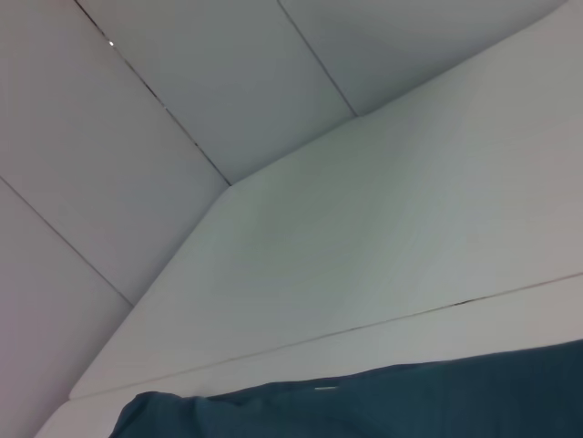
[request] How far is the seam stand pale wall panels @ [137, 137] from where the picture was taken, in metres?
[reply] 1.196 metres.
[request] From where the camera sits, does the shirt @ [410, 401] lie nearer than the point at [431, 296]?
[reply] Yes.
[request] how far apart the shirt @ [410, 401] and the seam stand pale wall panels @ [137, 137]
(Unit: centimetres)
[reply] 95.9 centimetres.
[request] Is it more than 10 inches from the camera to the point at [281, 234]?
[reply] Yes.
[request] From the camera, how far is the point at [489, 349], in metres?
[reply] 0.388 metres.
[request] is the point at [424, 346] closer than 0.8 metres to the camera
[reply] Yes.
